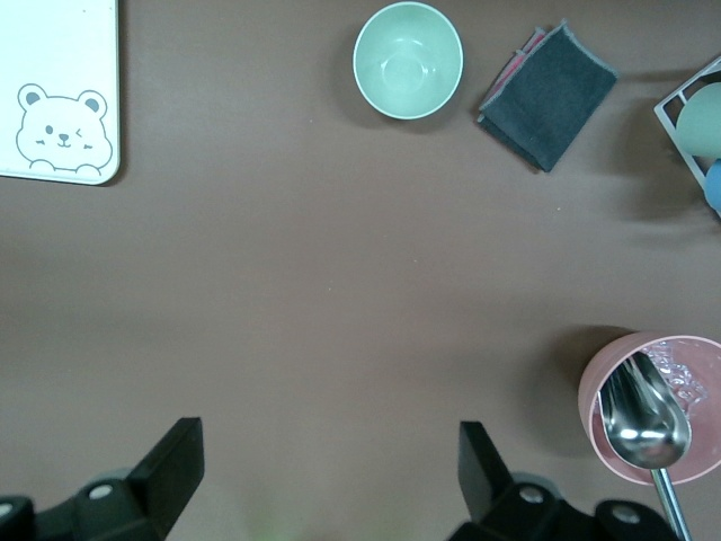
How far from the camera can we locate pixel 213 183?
1.778ft

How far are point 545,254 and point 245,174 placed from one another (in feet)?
1.30

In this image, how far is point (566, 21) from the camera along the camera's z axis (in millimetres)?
498

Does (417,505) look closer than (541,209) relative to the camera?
No

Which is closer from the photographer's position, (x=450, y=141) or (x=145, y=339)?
(x=450, y=141)

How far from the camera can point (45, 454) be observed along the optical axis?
611 mm

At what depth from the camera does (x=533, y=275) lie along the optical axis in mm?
567

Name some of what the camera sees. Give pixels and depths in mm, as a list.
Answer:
- metal spoon [643,426]: 536 mm

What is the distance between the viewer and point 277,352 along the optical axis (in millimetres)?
585

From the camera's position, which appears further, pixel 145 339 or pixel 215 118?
pixel 145 339

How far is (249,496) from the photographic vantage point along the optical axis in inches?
24.63

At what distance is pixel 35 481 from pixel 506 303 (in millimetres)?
707

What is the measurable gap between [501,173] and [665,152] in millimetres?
205

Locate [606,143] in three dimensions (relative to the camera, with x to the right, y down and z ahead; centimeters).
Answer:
(30.1, -15.9, 53.5)

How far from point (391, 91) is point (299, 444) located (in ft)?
1.58

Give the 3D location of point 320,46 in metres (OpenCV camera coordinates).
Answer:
(-0.051, -0.267, 0.513)

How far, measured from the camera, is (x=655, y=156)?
1.768 feet

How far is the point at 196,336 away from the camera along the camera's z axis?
22.84 inches
